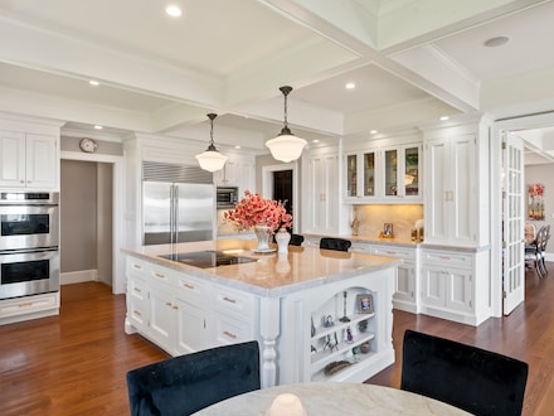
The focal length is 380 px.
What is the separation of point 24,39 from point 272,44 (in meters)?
1.81

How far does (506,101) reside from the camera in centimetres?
367

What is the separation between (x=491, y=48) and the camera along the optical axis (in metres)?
3.04

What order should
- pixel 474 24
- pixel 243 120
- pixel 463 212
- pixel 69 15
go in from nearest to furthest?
pixel 474 24
pixel 69 15
pixel 463 212
pixel 243 120

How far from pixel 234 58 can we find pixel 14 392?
3130 millimetres

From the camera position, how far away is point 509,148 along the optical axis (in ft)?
15.1

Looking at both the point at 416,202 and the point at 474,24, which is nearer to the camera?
the point at 474,24

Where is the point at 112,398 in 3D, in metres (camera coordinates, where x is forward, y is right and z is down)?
(2.68, -1.14, 1.33)

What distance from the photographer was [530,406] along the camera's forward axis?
7.91ft

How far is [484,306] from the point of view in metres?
4.28

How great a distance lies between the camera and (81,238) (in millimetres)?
6873

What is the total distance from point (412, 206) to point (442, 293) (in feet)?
4.69

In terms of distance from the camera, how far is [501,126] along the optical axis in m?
4.29

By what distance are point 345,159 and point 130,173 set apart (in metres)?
3.25

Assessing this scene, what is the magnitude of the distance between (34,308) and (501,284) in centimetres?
561

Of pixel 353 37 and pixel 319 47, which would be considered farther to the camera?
pixel 319 47

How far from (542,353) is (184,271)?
3267 mm

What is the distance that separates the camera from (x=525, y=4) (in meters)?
1.93

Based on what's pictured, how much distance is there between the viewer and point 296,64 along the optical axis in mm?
3142

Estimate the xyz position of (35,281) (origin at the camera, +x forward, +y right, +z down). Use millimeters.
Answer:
(4673, -2852, 883)

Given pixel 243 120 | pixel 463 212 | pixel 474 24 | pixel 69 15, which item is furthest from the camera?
pixel 243 120

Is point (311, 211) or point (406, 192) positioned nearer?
point (406, 192)

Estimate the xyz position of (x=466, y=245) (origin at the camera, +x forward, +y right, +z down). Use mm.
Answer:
(4274, 2231, 438)
